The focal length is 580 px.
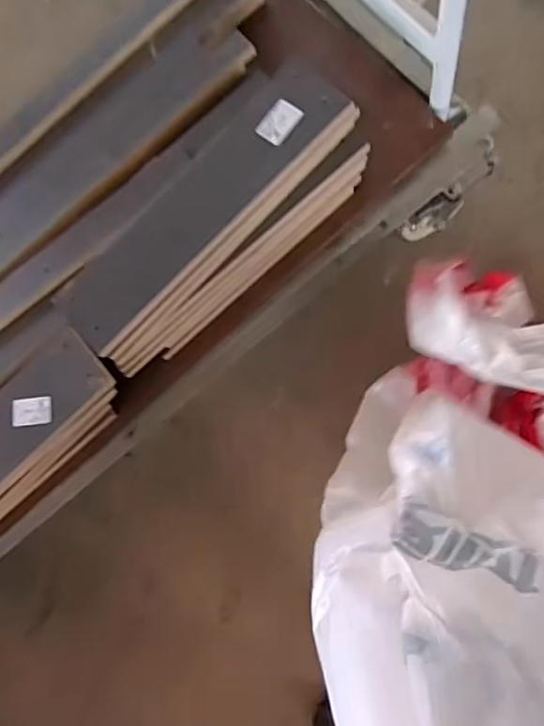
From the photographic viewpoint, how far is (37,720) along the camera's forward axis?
4.169 feet

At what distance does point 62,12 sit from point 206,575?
1403 mm

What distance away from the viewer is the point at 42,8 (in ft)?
4.805

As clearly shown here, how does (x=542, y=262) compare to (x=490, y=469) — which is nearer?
(x=490, y=469)

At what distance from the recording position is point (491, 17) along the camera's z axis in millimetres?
1112

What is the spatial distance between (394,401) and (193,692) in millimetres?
743

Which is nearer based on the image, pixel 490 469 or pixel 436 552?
pixel 436 552

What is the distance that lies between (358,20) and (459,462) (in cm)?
82.0

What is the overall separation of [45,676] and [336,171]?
120.7 centimetres

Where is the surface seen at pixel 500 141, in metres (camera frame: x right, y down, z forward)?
(0.454, -0.441, 1.155)

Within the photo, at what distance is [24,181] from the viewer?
0.956 m

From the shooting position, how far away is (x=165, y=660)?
3.955 feet

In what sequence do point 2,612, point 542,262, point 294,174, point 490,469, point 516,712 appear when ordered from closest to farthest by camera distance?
point 516,712 → point 490,469 → point 294,174 → point 542,262 → point 2,612

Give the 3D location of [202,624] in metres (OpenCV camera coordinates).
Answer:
(-0.142, 0.531, 1.182)

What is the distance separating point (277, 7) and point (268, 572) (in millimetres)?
1041

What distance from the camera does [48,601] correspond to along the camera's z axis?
126.4cm

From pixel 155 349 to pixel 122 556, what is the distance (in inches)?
21.89

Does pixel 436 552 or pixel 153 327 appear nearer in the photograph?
pixel 436 552

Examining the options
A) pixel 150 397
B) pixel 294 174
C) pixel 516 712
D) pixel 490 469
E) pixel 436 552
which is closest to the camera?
pixel 516 712

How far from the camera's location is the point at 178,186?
2.803 feet

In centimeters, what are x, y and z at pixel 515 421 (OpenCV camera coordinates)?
(37.4, 9.0, 89.2)

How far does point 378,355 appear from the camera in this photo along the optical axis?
120.6 cm

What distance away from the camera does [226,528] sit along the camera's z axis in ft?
3.832
